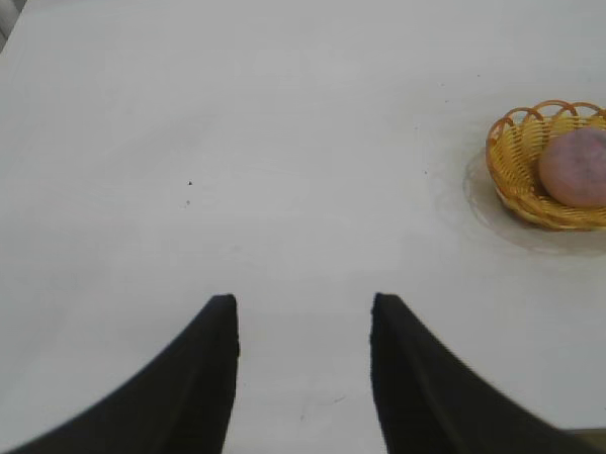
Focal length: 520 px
1. camera to the peach near column 581, row 167 distance pls
(in inches) Round it.
around 15 inches
2. So how far away from us is the spot at column 63, row 361 in this picture, in inches? Round it.
around 13 inches
3. How far off is the basket near column 522, row 182 from whoever took this picture, in inches? Round it.
around 16 inches
4. Compare the depth of the spot at column 545, row 181 and the spot at column 592, row 59; which is closer to the camera?
the spot at column 545, row 181
5. From the camera, how far is the spot at column 371, row 188, in inches? Round it.
around 17 inches
6. Less than 9 inches between the lens and the spot at column 213, row 88?
nope
